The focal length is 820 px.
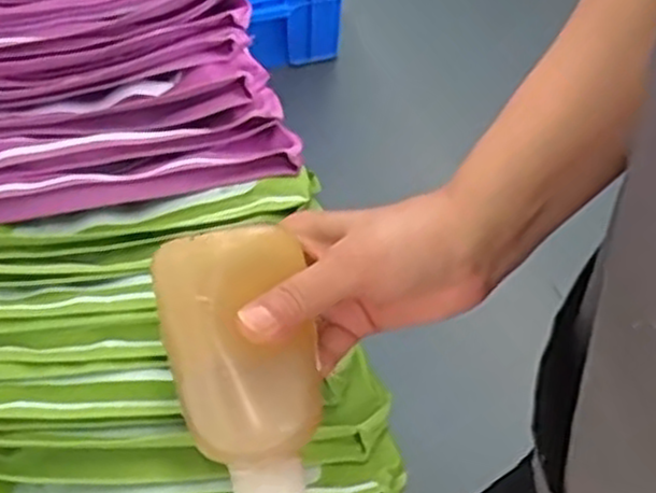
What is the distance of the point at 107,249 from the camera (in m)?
0.50

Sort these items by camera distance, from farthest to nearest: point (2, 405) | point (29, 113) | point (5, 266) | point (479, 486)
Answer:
point (479, 486) → point (29, 113) → point (5, 266) → point (2, 405)

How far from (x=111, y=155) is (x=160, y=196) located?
0.05 meters

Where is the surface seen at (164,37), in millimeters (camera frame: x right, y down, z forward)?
(-125, -160, 607)

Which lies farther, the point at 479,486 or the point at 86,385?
the point at 479,486

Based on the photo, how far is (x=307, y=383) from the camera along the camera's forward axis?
34.9 centimetres

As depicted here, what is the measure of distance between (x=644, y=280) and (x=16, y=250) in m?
0.37

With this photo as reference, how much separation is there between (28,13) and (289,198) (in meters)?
0.29

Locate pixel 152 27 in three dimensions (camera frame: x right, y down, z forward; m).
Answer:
(-0.137, -0.170, 0.615)

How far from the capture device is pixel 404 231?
0.36 metres

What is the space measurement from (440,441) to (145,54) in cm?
75.6

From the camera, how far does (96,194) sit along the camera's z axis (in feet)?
1.68

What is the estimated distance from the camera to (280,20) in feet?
5.54

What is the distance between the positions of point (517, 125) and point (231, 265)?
0.475 feet

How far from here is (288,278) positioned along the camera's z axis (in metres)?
0.35

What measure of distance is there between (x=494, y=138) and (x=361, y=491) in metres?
0.18

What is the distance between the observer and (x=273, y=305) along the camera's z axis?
341mm

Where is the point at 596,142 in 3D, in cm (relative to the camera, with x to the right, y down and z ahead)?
(11.5, -4.6, 37.2)

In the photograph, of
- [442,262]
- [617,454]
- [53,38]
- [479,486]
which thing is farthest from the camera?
[479,486]

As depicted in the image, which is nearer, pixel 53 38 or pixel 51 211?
pixel 51 211

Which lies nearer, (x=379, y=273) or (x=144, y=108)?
(x=379, y=273)

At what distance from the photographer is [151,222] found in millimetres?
506

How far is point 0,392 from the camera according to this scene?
44.3cm
